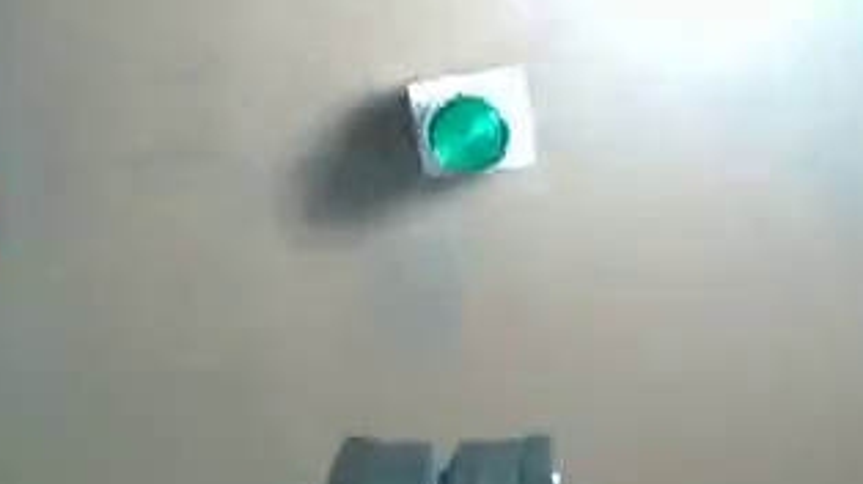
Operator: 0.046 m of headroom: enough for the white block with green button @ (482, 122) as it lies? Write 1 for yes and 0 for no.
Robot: 0
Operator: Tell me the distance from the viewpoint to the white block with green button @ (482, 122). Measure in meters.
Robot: approximately 0.305 m
